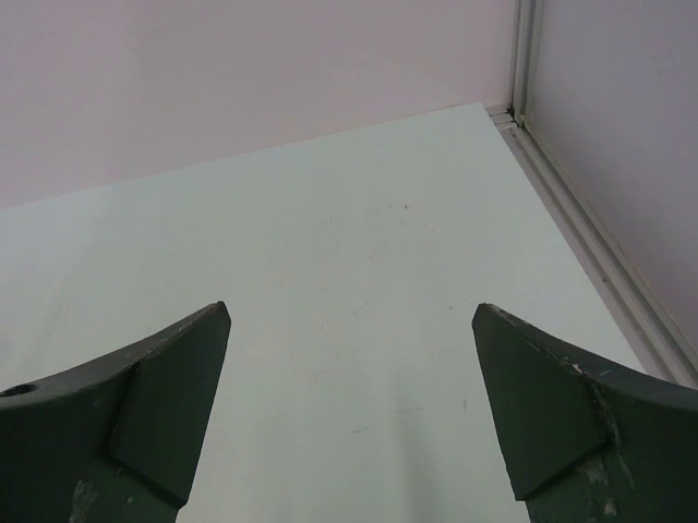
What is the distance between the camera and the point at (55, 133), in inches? Roughly 27.9 inches.
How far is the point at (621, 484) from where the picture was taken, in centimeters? Roughly 7.0 centimeters.
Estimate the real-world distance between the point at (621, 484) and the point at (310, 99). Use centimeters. Roughly 71.4 centimeters.
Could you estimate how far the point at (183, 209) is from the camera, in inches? Roughly 26.7 inches.
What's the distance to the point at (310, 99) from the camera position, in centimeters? Roughly 70.3 centimeters.
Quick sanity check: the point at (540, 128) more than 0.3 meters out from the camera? Yes.
